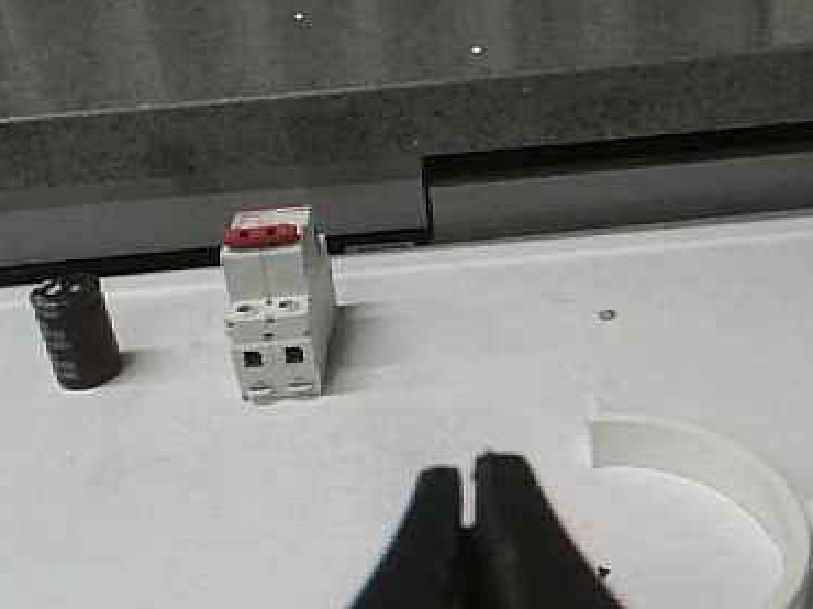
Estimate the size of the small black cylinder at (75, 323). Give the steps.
Real size ≈ 5.3 cm
Edges: (59, 275), (96, 386)
Apparent size = √((96 − 59)² + (386 − 275)²) = 117 px
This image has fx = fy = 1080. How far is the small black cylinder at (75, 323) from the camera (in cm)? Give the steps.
Distance from the camera = focal length × real size ÷ apparent size = 1080 × 5.3 ÷ 117 = 48.9 cm
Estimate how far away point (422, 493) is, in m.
0.106
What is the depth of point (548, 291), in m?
0.531
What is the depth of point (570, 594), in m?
0.085
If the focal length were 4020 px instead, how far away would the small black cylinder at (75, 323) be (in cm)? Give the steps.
Distance from the camera = focal length × real size ÷ apparent size = 4020 × 5.3 ÷ 117 = 182.1 cm
